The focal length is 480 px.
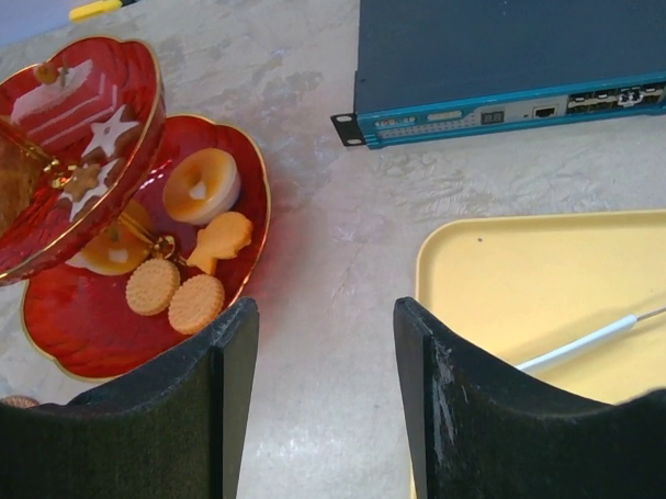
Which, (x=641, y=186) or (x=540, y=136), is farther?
(x=540, y=136)

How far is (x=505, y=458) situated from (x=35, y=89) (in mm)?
372

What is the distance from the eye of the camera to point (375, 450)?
30.9 cm

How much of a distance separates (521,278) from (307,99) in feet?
0.802

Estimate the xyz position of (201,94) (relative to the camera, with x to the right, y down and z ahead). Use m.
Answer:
(-0.132, -0.155, 0.478)

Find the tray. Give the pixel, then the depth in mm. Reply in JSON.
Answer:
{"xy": [515, 272], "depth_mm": 321}

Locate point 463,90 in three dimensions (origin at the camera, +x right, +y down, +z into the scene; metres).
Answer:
(0.092, -0.112, 0.338)

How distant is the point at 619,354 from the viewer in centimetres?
28.5

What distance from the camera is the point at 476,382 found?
80 millimetres

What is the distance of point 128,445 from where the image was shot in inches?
2.36

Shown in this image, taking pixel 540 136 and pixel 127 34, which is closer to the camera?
pixel 540 136

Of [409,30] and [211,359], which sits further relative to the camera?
[409,30]

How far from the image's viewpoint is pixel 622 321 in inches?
11.09

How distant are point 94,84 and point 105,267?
144 mm

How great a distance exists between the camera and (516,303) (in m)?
0.314

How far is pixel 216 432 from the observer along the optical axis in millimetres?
97

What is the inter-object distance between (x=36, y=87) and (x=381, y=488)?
35.4cm

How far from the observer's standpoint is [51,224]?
11.08 inches
